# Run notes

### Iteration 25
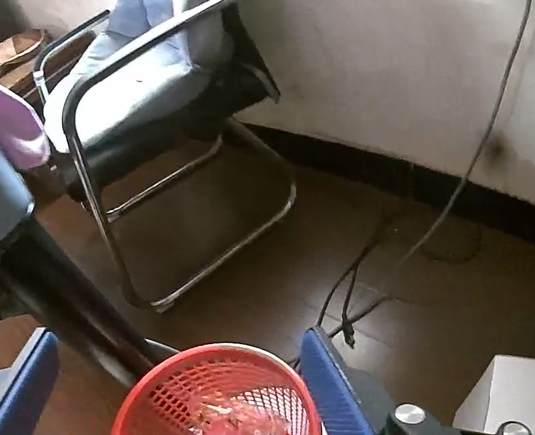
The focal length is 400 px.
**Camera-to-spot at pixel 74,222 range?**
131.9 cm

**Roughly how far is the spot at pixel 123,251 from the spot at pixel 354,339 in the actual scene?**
72.5 cm

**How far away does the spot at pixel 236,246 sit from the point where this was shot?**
103.5 cm


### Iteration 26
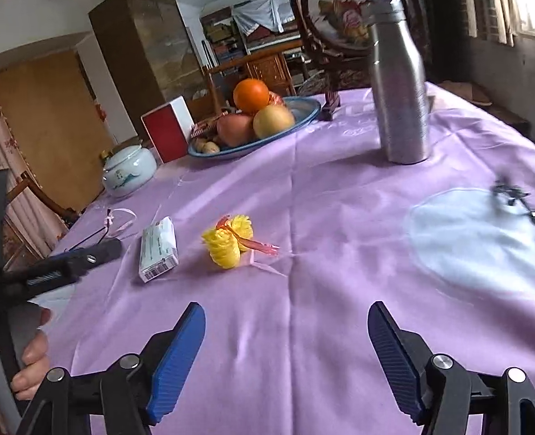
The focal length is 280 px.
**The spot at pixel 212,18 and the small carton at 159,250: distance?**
510.3 cm

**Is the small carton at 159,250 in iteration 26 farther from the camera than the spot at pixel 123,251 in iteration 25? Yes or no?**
no

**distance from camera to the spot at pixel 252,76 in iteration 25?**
79.9 cm

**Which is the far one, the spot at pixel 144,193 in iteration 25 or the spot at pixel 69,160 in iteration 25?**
the spot at pixel 144,193 in iteration 25

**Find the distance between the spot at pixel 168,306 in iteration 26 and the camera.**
25.3 cm

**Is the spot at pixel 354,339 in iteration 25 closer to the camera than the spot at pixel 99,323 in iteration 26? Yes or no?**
no

